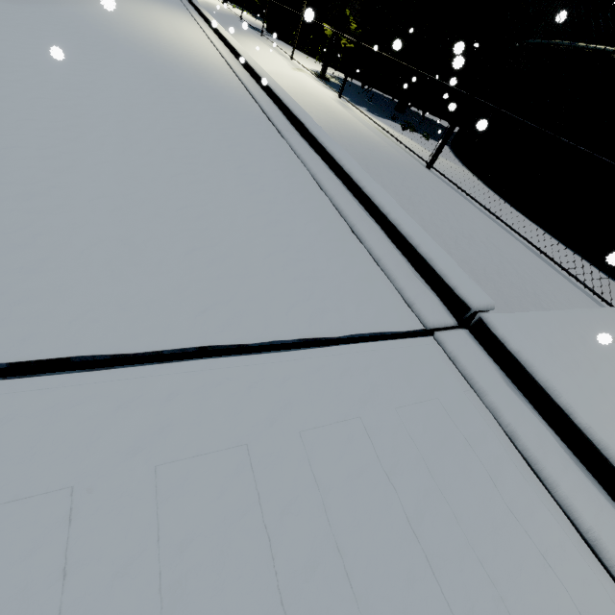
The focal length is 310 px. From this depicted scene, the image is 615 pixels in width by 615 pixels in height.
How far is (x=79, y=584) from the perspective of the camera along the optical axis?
104 centimetres

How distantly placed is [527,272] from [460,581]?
4190mm

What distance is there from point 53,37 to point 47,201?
497 cm

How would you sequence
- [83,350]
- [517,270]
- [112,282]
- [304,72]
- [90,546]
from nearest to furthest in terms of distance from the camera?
[90,546] < [83,350] < [112,282] < [517,270] < [304,72]

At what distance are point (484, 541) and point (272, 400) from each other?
1.33 metres

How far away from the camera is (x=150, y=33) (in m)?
7.83

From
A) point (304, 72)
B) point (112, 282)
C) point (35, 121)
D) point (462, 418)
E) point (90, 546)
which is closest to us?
point (90, 546)

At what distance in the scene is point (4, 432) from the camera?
1249mm

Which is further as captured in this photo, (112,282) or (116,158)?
(116,158)

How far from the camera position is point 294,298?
2.45 meters

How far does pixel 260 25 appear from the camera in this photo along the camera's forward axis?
72.5 ft

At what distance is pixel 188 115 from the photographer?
454cm

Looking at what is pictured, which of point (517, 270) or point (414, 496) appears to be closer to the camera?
point (414, 496)

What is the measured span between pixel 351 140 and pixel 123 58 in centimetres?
452

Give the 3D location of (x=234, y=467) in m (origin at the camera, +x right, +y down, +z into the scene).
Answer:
(-0.34, 0.75, 1.45)

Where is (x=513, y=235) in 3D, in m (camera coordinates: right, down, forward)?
(3.68, -1.28, 5.49)

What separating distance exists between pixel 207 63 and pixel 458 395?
919 centimetres

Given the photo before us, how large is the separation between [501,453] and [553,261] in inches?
169

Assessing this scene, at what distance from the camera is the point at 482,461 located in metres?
1.94

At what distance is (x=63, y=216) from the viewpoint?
2223 mm

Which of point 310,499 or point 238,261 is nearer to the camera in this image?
point 310,499

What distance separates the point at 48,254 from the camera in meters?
1.95

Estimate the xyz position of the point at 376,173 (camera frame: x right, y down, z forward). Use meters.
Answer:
(1.33, -2.60, 5.95)
